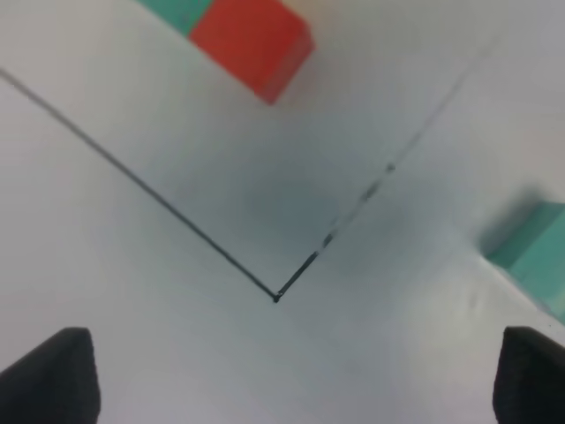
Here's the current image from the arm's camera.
<question>How far away from the viewer does the teal cube at (535, 255) sit?</question>
<answer>25 cm</answer>
